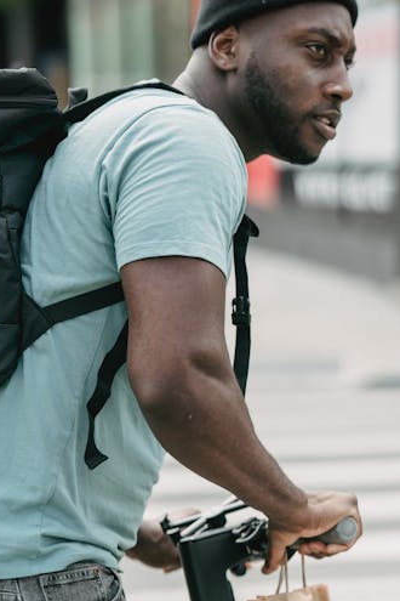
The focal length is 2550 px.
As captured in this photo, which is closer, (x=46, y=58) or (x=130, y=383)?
(x=130, y=383)

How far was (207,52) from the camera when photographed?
396cm

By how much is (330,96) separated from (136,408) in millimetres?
581

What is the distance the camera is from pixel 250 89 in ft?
12.6

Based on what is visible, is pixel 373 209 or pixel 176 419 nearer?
pixel 176 419

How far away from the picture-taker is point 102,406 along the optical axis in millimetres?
3496

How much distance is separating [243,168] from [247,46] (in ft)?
1.31

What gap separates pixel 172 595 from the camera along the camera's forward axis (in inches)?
410

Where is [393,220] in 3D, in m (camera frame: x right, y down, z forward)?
(2.34, -0.97, 30.91)

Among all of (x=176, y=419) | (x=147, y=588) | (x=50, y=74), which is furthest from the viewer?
(x=50, y=74)

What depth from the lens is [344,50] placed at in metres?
3.92

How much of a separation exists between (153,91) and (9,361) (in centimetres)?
47

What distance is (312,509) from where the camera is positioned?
383 centimetres

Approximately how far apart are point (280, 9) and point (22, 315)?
0.69 meters

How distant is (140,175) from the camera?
10.9 feet

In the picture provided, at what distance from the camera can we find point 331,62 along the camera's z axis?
3.86 meters

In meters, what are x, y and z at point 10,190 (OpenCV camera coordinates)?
(-0.26, -0.15, 3.50)

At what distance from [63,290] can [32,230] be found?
115mm

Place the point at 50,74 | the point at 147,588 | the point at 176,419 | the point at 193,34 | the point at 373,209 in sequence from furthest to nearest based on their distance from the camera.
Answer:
1. the point at 50,74
2. the point at 373,209
3. the point at 147,588
4. the point at 193,34
5. the point at 176,419

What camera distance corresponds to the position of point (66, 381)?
3.47 m

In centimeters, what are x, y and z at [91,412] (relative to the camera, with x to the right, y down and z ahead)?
(-15, 15, 350)

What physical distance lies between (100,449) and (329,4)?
79cm
